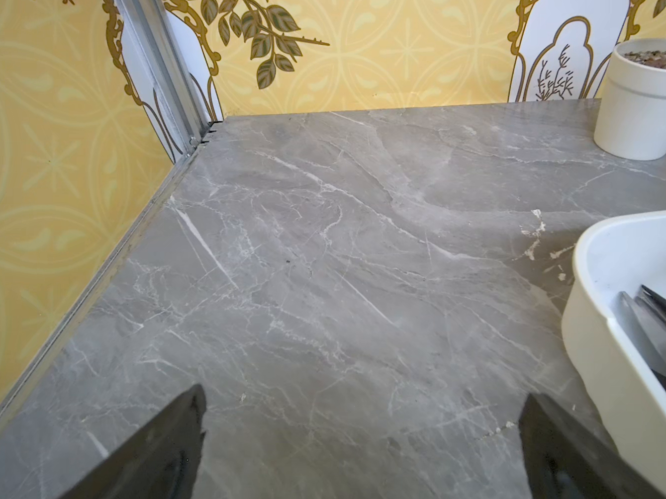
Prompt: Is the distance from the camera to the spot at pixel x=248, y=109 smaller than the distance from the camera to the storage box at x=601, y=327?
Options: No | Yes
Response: No

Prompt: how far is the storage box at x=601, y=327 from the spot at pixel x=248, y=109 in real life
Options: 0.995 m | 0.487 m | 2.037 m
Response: 0.487 m

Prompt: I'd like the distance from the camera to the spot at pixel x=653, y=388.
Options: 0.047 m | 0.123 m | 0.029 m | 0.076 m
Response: 0.123 m

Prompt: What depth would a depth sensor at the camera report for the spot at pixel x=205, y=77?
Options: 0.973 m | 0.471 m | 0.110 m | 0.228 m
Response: 0.471 m

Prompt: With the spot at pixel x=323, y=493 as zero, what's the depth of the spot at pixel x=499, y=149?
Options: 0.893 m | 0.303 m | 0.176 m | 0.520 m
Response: 0.176 m

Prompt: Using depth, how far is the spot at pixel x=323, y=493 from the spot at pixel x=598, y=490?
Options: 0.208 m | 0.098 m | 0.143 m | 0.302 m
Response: 0.143 m

